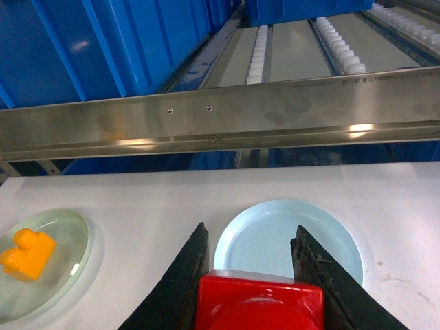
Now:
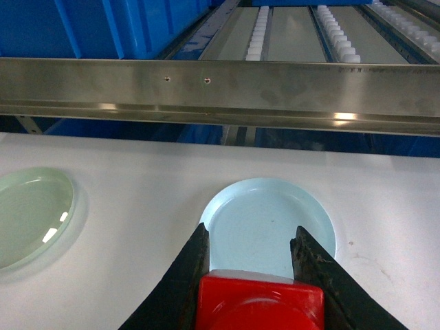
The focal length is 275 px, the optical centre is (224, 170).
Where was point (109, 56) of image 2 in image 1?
[112, 95]
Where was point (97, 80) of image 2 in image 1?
[104, 120]
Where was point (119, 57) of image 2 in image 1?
[122, 95]
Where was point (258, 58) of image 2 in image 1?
[260, 80]
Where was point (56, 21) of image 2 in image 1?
[61, 70]
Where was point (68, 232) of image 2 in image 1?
[86, 272]
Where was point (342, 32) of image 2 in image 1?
[343, 42]
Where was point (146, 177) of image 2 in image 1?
[159, 209]
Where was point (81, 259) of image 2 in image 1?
[99, 301]
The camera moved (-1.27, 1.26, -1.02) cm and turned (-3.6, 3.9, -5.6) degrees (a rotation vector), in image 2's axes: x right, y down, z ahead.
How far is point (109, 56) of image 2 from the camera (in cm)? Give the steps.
Same point in image 1: (112, 95)
Lens distortion: small
Corrected for the turn = (112, 95) rotated by (3.6, -3.9, 5.6) degrees = (96, 61)
Parallax in x = 96 - 109 = -13 px
Pixels from centre = 96 - 224 = -128 px
Depth = (focal length * move right - pixels from centre * move ahead) / parallax = (275 * (-1.27) - (-128) * (-1.02)) / (-13) = (-349.25 - 130.56) / (-13) = -479.81 / (-13) = 36.9 cm
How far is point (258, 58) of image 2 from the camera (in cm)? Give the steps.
Same point in image 1: (260, 80)
Lens distortion: small
Corrected for the turn = (260, 80) rotated by (3.6, -3.9, 5.6) degrees = (251, 64)
Parallax in x = 251 - 258 = -7 px, too small to triangulate
Depth by eye ~ 42.3 cm
